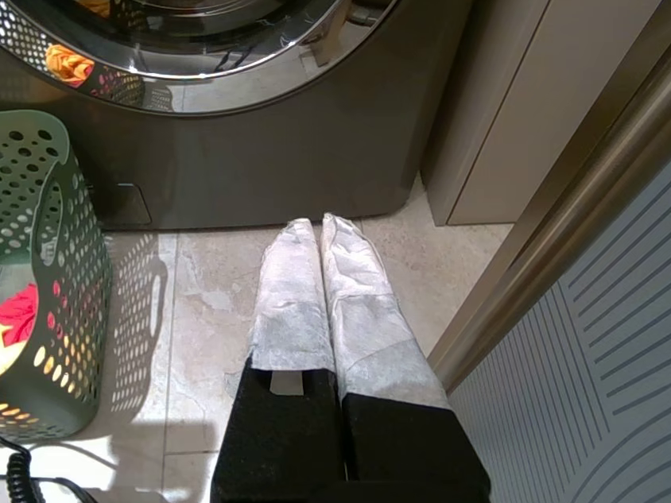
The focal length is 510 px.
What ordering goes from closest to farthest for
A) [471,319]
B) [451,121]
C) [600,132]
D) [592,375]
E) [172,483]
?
[600,132] → [592,375] → [471,319] → [172,483] → [451,121]

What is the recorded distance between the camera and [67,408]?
0.629 m

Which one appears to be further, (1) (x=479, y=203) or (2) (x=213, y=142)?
(1) (x=479, y=203)

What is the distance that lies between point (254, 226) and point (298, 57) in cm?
38.8

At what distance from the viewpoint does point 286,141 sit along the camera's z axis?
74.2cm

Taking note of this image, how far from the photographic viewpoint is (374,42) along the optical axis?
2.029 ft

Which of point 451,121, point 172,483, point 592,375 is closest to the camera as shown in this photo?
point 592,375

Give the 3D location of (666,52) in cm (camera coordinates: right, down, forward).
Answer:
(15.8, -9.5, 26.4)

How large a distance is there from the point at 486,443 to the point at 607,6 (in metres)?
0.513

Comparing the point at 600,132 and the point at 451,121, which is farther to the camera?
the point at 451,121

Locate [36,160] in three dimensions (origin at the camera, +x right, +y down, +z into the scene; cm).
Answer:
(-42.6, -13.2, 69.3)

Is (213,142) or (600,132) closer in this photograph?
(600,132)

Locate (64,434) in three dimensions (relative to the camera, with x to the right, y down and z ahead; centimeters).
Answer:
(-38.2, 25.9, 68.9)

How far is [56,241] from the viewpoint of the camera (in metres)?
0.573

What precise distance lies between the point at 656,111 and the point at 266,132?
20.34 inches

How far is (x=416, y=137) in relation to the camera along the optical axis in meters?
0.785

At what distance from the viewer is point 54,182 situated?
1.868 feet

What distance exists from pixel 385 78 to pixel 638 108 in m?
0.423

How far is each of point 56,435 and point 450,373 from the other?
0.543m

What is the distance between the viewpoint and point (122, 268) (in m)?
0.874

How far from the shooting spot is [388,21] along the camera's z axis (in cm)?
59.4

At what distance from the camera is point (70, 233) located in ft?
2.027

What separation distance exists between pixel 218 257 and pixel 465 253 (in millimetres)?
439
